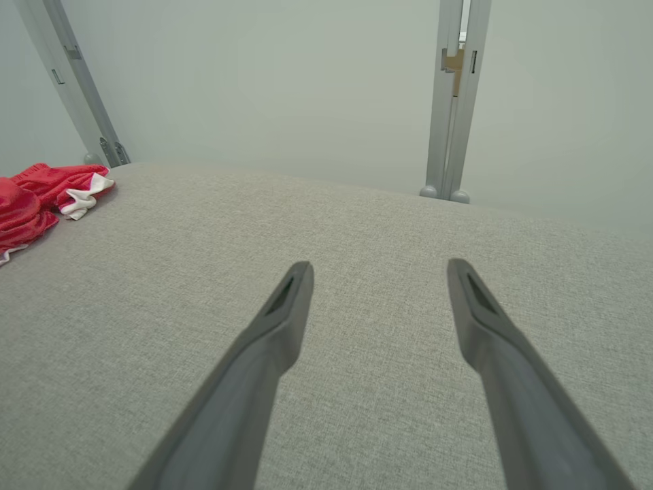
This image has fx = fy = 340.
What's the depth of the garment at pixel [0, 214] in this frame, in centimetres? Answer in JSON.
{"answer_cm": 37.5}
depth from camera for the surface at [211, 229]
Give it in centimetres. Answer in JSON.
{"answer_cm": 38.3}
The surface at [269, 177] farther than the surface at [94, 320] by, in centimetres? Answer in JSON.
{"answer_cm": 21.9}
